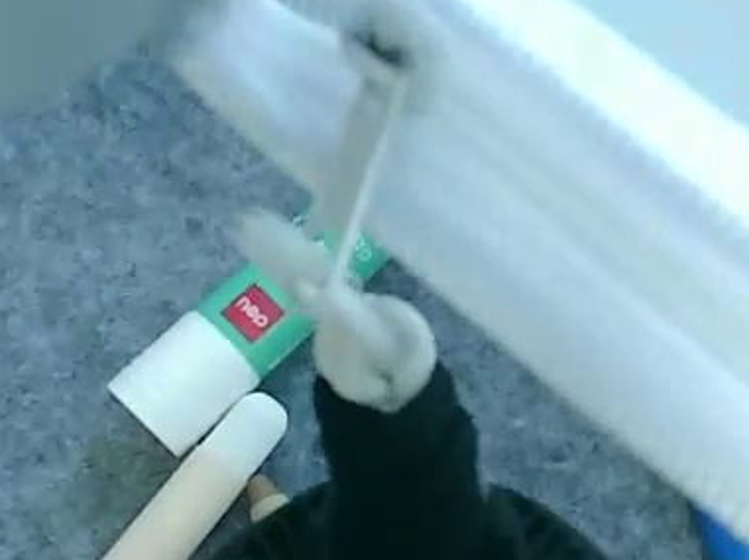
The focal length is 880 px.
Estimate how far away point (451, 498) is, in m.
0.10
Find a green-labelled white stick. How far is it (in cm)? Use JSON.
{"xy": [227, 350], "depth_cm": 16.3}
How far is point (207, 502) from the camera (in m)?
0.16
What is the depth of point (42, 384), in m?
0.18
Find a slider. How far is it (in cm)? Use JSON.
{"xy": [376, 46], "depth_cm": 7.8}
